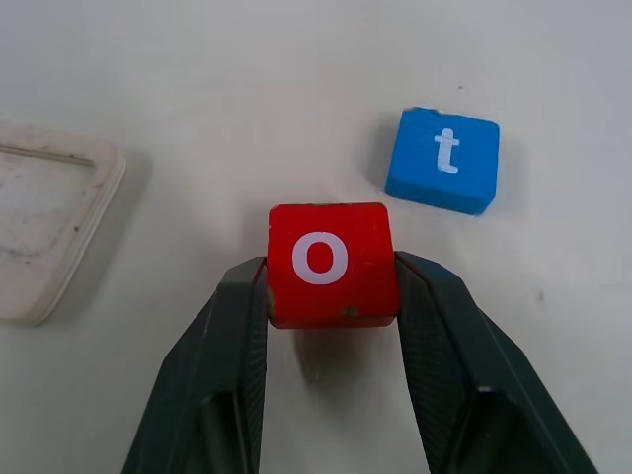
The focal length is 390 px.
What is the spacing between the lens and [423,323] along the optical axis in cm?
7.5

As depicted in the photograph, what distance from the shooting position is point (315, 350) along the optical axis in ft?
0.338

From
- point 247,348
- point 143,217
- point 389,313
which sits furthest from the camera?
point 143,217

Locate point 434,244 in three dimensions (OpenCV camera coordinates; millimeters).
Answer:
(36, 2, 114)

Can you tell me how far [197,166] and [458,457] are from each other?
10.9 centimetres

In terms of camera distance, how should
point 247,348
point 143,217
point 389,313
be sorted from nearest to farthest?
point 247,348
point 389,313
point 143,217

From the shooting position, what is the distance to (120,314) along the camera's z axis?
0.110 meters

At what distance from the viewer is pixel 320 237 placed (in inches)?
3.87

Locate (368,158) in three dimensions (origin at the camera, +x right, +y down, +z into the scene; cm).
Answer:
(1.9, -2.6, 13.0)

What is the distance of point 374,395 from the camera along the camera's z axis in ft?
0.319

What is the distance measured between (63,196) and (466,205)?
0.412ft

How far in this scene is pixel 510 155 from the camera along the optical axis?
5.04 inches

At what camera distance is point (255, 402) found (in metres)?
0.069

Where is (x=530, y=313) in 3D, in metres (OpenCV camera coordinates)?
(0.060, 0.021, 0.104)

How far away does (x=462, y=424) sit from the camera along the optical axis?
0.060 m

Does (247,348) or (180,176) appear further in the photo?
(180,176)

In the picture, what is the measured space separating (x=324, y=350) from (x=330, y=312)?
1.9cm

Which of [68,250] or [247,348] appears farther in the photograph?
[68,250]

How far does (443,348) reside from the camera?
0.065 metres

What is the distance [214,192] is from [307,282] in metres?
0.052

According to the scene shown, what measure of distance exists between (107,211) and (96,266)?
1.8 cm

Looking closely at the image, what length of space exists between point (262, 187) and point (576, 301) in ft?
0.317

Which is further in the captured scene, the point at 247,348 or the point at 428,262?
the point at 428,262
